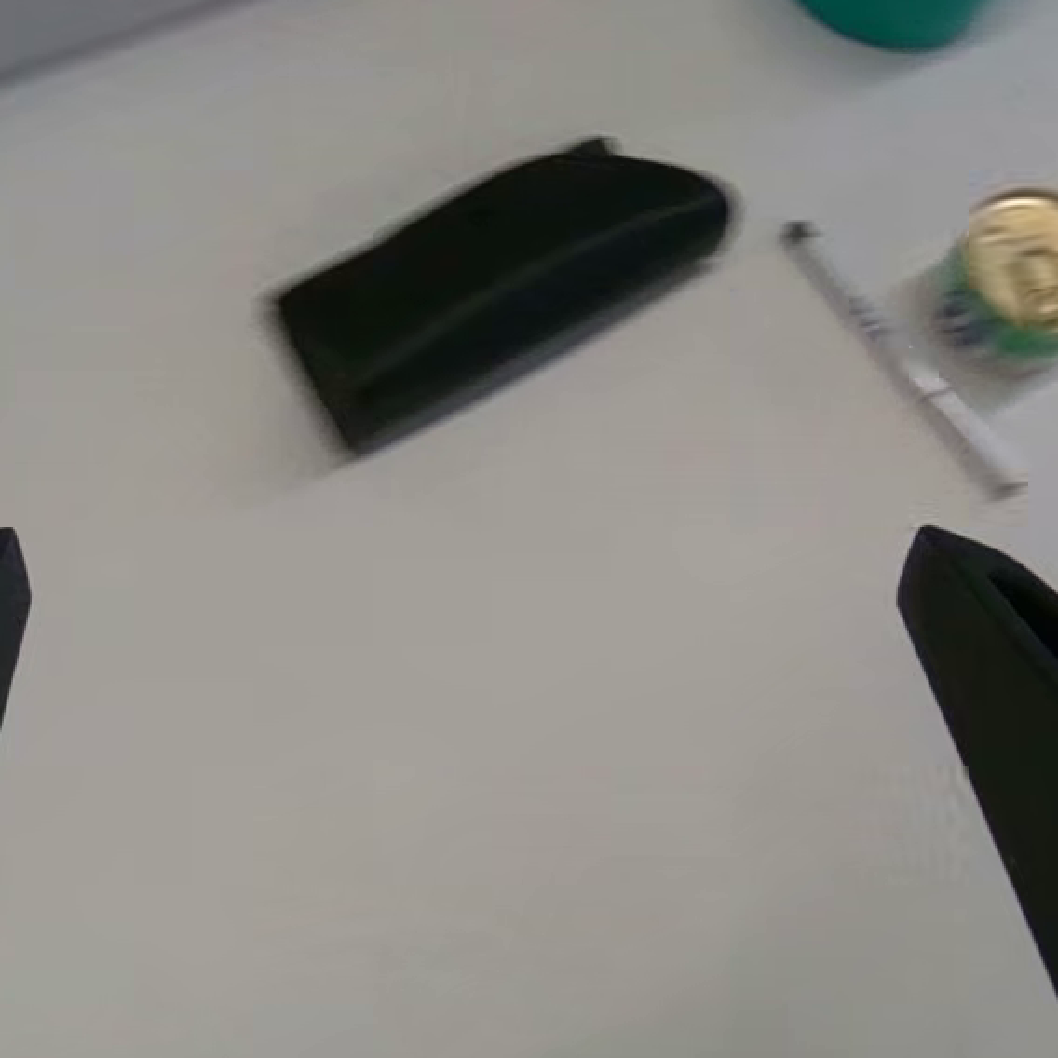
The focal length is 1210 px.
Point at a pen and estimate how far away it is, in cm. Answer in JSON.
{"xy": [997, 459], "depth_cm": 46.9}
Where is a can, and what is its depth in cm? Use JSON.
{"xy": [1038, 269], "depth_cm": 46.2}
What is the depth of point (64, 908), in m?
0.38
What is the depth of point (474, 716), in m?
0.41
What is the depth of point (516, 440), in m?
0.45
